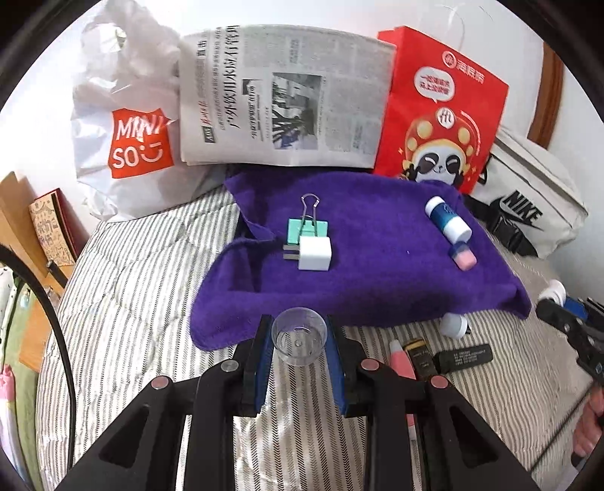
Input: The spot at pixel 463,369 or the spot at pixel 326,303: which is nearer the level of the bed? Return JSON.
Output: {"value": "spot at pixel 463,369"}
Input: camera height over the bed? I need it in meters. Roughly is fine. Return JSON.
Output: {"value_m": 0.18}
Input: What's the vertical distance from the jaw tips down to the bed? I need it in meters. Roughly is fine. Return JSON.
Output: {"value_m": 0.06}
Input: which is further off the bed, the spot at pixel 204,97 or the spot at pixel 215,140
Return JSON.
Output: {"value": "spot at pixel 204,97"}
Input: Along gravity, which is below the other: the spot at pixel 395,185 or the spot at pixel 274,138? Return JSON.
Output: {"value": "spot at pixel 395,185"}
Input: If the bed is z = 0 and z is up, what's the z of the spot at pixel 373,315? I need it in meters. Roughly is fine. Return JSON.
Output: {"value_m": 0.02}
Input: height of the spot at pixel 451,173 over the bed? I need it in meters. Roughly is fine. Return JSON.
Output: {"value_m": 0.06}
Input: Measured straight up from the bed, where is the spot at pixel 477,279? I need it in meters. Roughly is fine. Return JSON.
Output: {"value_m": 0.00}
